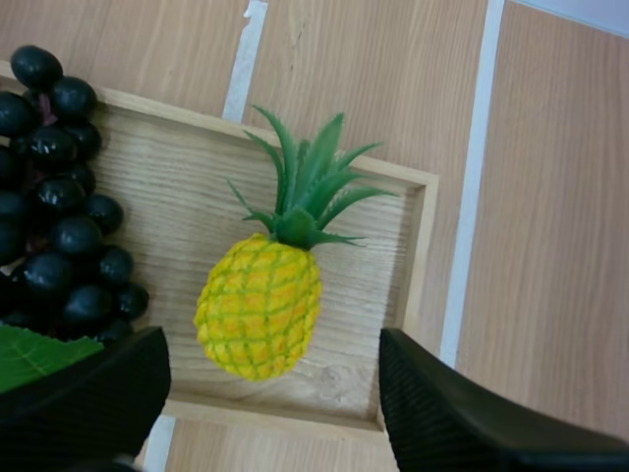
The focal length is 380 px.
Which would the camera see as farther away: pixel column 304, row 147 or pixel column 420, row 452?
pixel column 304, row 147
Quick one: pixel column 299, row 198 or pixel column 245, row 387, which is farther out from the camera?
pixel column 245, row 387
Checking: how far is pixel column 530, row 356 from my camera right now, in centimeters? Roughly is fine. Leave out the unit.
26
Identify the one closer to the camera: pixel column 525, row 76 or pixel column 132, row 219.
pixel column 132, row 219
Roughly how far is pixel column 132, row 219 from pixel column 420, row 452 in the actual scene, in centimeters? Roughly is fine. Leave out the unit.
19
